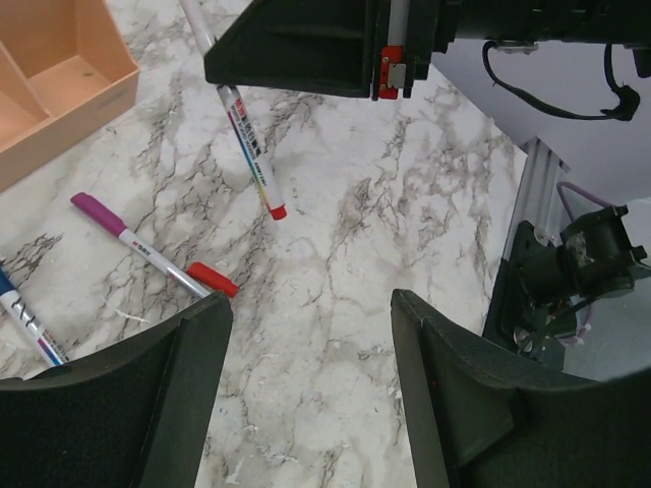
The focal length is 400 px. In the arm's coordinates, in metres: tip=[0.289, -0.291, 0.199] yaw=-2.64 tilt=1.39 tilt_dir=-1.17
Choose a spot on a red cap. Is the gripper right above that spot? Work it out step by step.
Red cap: at (199, 271)
Going straight down, the gripper lands at: (204, 378)
Error right in the image: about -0.016 m
Error up in the image: about 0.078 m
Image right, in the arm's axes = (cos(yaw), sin(yaw)) = (cos(-2.64), sin(-2.64)) = (-0.877, -0.481)
Image up, in the arm's axes = (-sin(yaw), cos(yaw)) = (0.481, -0.877)
Move = error right * image right + error up * image up = -0.016 * (-0.877, -0.481) + 0.078 * (0.481, -0.877) = (0.052, -0.061) m
Target = tip + move = (0.289, -0.291) + (0.052, -0.061) = (0.341, -0.352) m
Length of the move = sqrt(0.052^2 + (-0.061)^2) = 0.080 m
Lined up (within 0.02 m)? 0.080 >= 0.02, so no
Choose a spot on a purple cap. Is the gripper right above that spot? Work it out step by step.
Purple cap: at (84, 202)
Going straight down, the gripper lands at: (204, 378)
Error right in the image: about -0.105 m
Error up in the image: about 0.115 m
Image right, in the arm's axes = (cos(yaw), sin(yaw)) = (cos(-2.64), sin(-2.64)) = (-0.877, -0.481)
Image up, in the arm's axes = (-sin(yaw), cos(yaw)) = (0.481, -0.877)
Move = error right * image right + error up * image up = -0.105 * (-0.877, -0.481) + 0.115 * (0.481, -0.877) = (0.147, -0.050) m
Target = tip + move = (0.289, -0.291) + (0.147, -0.050) = (0.436, -0.341) m
Length of the move = sqrt(0.147^2 + (-0.050)^2) = 0.155 m
Lined up (within 0.02 m)? 0.155 >= 0.02, so no
